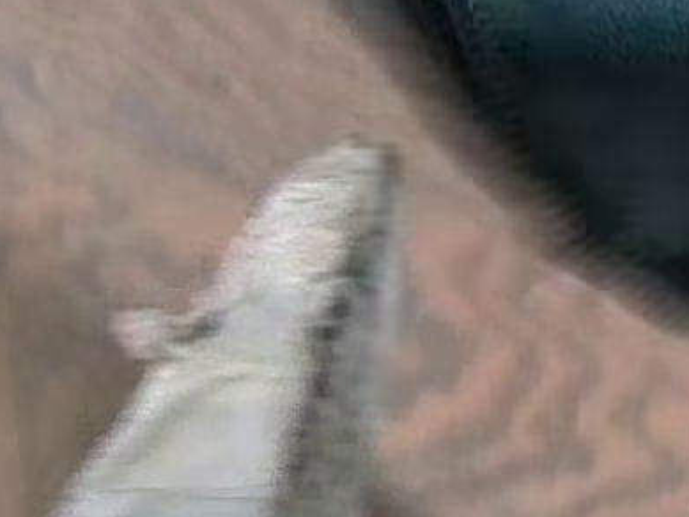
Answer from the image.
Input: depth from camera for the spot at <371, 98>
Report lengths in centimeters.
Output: about 44.5 cm
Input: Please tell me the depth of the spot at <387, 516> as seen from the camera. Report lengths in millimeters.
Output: about 501 mm
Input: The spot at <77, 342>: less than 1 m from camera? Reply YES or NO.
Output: YES
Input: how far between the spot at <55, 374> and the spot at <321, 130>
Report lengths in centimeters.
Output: about 23.7 cm
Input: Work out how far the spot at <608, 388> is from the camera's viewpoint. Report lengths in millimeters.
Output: about 410 mm
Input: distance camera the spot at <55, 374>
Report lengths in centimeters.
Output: about 62.7 cm
